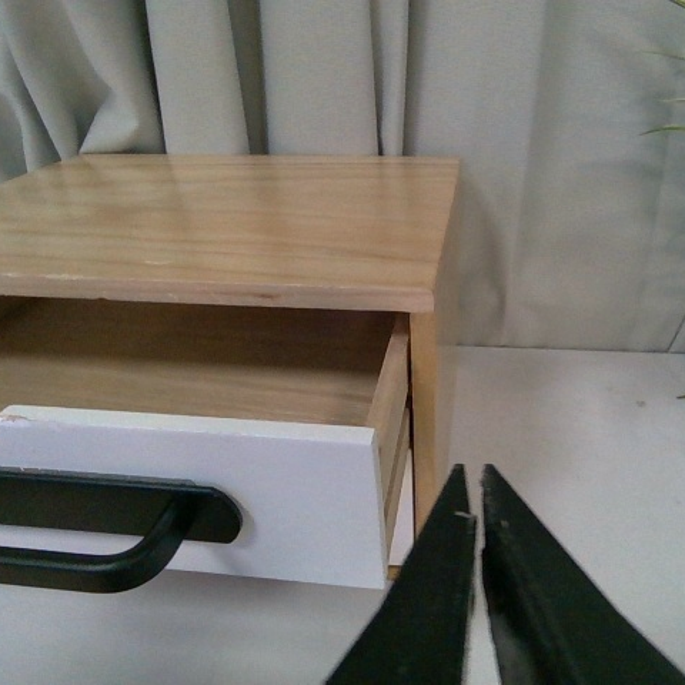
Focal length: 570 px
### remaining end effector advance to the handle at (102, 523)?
7.7 centimeters ahead.

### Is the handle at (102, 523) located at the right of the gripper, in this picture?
nope

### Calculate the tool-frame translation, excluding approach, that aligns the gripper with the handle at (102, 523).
Move the gripper 12.7 centimeters to the left and 9.5 centimeters down.

